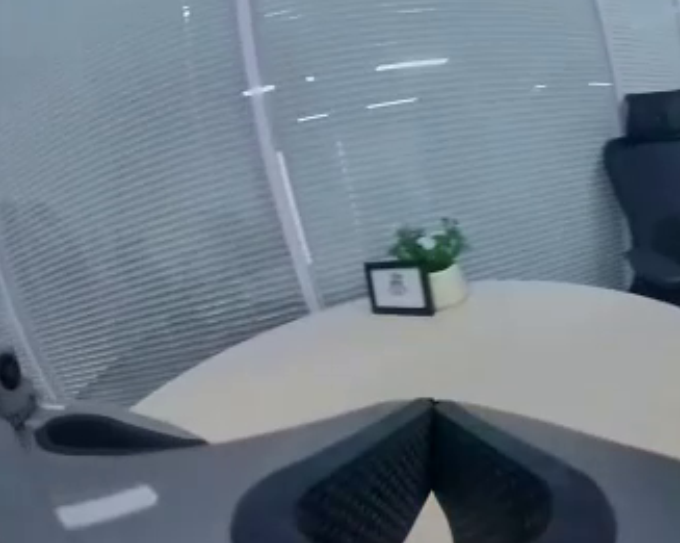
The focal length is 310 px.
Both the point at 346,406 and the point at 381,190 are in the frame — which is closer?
the point at 346,406

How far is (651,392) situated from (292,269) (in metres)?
0.790

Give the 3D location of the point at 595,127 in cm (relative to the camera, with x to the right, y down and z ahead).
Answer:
(75.4, -44.6, 68.9)

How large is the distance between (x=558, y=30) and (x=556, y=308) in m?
0.856

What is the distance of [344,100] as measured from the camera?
0.739 meters

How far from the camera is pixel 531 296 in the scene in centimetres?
52.0

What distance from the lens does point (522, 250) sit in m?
0.801

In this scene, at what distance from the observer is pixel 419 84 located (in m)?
0.714

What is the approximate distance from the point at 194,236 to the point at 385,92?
61.7cm

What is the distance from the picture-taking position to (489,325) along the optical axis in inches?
18.90

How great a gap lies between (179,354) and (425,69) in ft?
3.440

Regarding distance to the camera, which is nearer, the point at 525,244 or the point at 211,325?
the point at 525,244

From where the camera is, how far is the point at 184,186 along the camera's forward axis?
0.814 metres

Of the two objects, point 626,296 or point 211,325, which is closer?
point 626,296

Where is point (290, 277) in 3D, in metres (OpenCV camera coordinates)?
(-0.133, 0.017, 0.862)

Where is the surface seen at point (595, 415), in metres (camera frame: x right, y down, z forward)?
(0.242, 0.152, 0.230)

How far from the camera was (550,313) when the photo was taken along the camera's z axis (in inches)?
17.33

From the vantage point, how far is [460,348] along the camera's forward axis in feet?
1.471

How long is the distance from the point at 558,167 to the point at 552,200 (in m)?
0.103

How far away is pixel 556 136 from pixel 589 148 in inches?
5.18

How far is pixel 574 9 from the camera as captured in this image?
23.59 inches
